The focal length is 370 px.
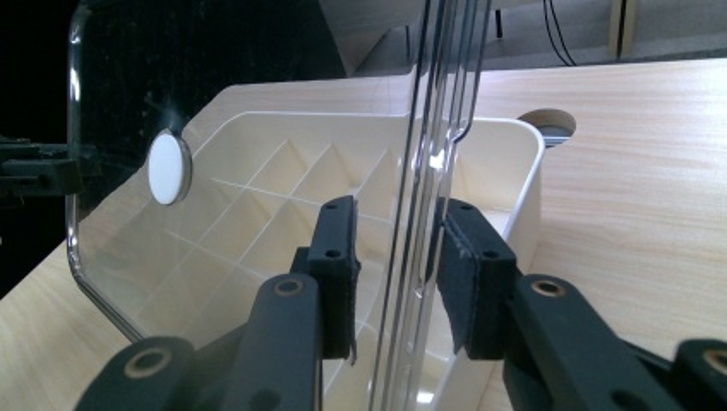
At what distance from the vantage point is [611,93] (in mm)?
297

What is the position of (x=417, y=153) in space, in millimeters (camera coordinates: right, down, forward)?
(12, -11, 79)

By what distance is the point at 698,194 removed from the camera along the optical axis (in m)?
0.218

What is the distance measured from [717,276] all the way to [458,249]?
195 millimetres

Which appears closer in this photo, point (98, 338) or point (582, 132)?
point (582, 132)

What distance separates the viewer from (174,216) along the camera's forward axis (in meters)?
0.225

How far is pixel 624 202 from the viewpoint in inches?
9.15

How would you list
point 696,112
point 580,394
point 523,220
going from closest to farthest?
point 580,394 < point 523,220 < point 696,112

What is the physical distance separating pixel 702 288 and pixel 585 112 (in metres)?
0.158

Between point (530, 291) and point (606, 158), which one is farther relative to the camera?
point (606, 158)

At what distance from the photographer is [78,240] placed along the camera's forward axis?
27.3 cm

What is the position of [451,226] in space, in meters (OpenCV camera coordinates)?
(0.021, 0.005, 0.088)

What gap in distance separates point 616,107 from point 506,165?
131mm

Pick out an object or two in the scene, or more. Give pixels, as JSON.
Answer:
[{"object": "lid", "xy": [283, 129]}, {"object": "box", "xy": [515, 197]}]

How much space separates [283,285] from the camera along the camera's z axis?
66mm

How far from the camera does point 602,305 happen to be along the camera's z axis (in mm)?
200

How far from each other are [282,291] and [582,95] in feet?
1.085

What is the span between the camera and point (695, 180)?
0.224 meters
